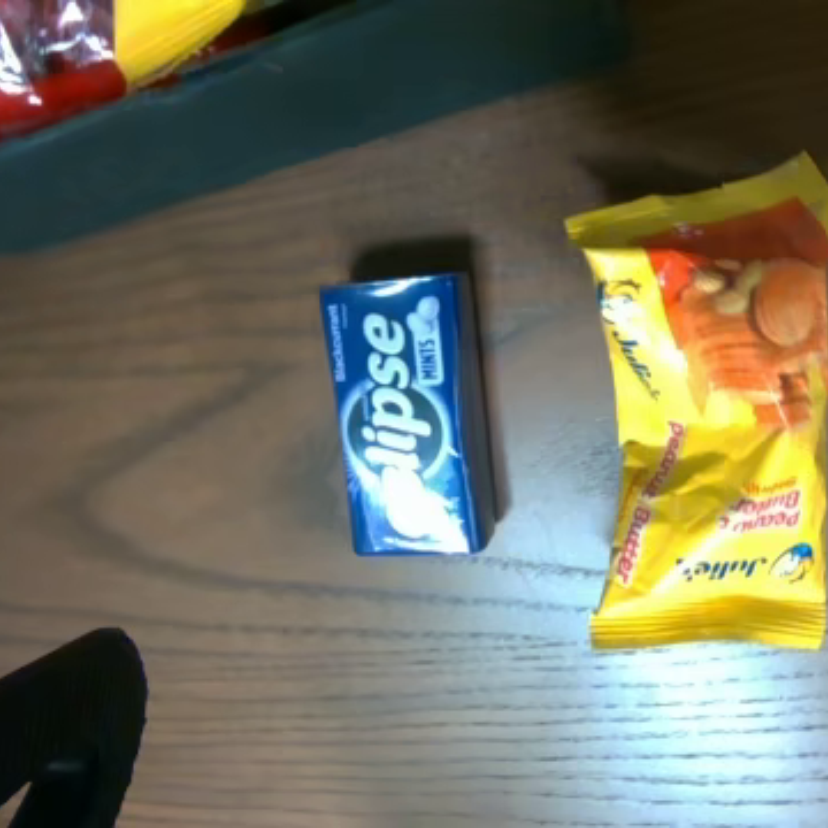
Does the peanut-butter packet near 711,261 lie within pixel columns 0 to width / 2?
no

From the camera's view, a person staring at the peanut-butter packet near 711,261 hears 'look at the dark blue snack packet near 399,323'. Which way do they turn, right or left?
left

